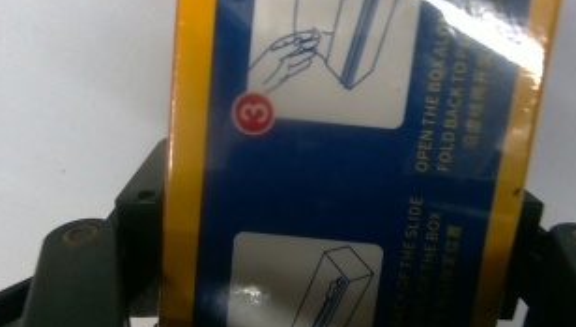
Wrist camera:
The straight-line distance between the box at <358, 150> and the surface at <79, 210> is 94 mm.
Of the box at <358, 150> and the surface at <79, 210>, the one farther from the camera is the surface at <79, 210>.
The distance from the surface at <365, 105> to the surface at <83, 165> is 91 mm.
